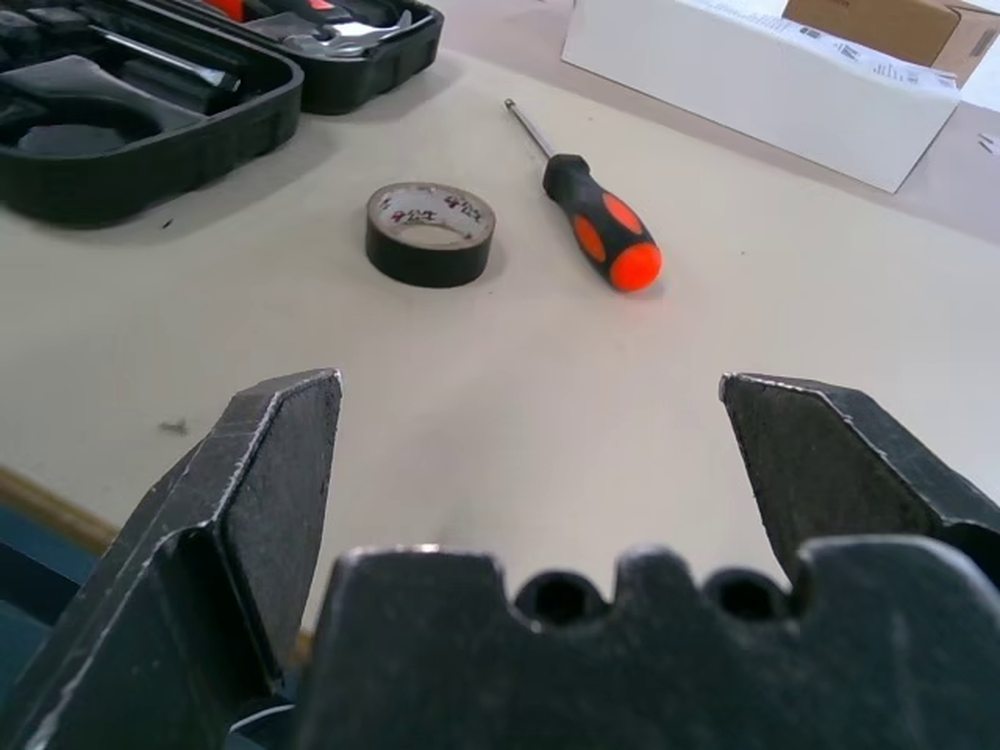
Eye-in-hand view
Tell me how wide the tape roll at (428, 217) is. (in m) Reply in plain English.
The width of the tape roll at (428, 217) is 0.050 metres.
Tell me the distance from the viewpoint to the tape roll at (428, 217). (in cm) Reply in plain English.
The tape roll at (428, 217) lies at roughly 28.0 centimetres from the camera.
